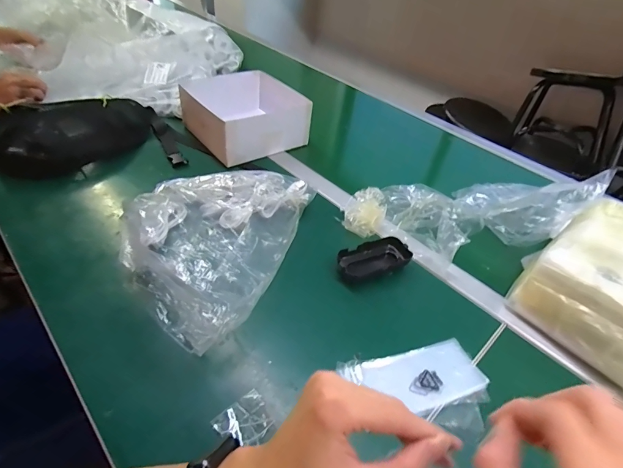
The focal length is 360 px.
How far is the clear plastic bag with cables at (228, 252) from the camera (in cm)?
50.5
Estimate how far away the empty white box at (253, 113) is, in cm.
77.0
